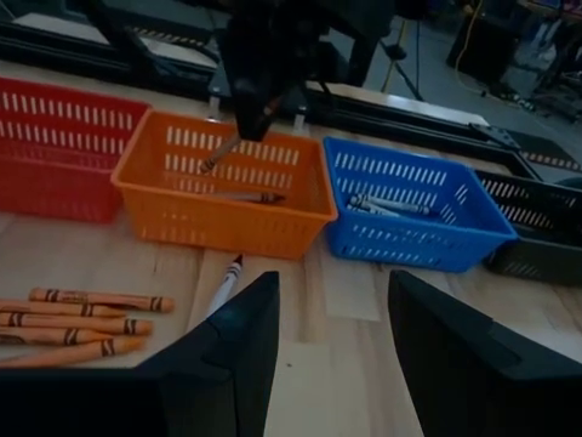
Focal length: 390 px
Do you know how far the fingertips are from the blue basket at x=444, y=240?
Answer:
228 mm
how far in front of the tool tip is the red basket at x=16, y=143, along the approach
Answer:
245 mm
Going 400 mm along the direction the fingers point: short of the black basket at x=576, y=249 still?
Answer:
no
From the wrist camera view, is the red basket at x=16, y=143 on the gripper's left side?
Answer:
yes
The gripper must shift which way to line up with the black basket at x=576, y=249, left or right?
Answer:
right
